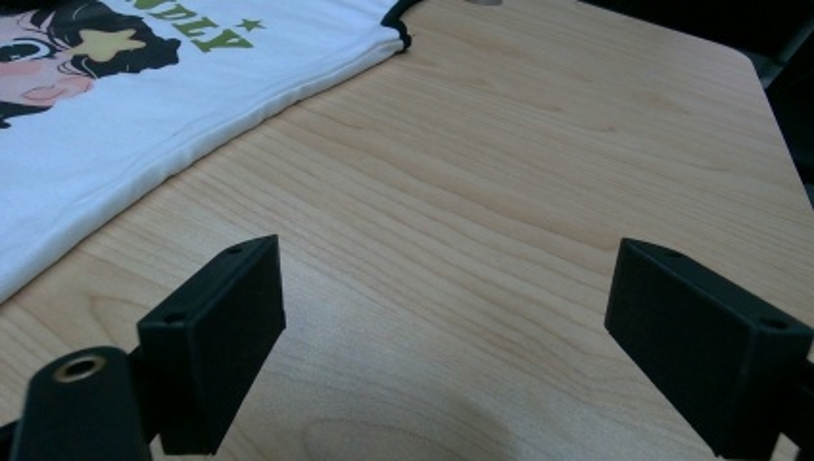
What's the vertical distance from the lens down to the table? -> 11.7 cm.
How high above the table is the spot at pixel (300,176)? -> 0.0 cm.
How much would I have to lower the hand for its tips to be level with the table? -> 3.3 cm.
